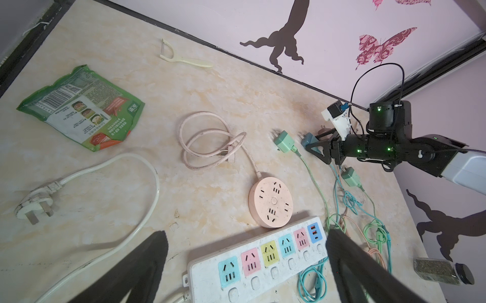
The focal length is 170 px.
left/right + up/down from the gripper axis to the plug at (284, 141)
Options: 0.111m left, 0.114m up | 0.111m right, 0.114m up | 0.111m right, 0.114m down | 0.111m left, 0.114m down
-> 0.111m right, 0.114m down
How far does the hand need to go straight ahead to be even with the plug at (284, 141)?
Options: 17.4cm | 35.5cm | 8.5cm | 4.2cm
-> 35.5cm
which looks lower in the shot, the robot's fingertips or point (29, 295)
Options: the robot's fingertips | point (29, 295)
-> point (29, 295)
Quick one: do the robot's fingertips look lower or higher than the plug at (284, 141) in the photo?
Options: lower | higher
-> lower
